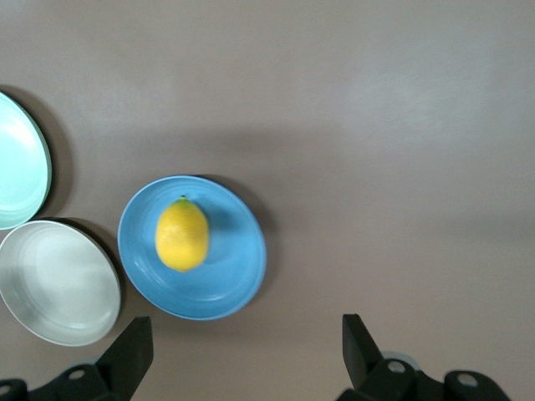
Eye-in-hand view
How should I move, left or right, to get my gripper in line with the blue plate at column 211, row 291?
Left.
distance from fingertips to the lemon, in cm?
Roughly 22 cm.
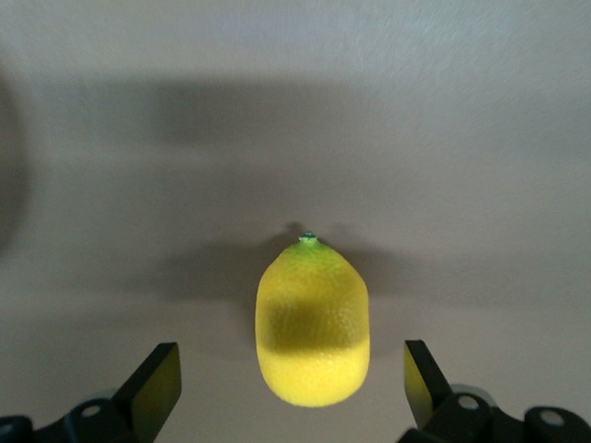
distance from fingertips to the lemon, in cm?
Roughly 2 cm.
